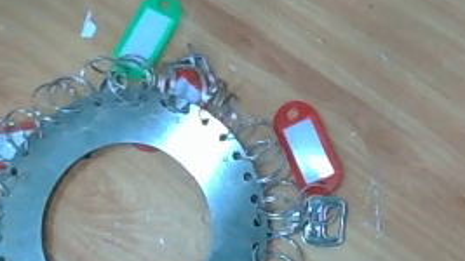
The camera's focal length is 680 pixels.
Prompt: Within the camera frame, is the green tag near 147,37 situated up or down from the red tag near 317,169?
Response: Up

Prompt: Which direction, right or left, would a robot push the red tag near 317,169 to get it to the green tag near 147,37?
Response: Left

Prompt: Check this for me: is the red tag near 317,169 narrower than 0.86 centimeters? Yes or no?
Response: No

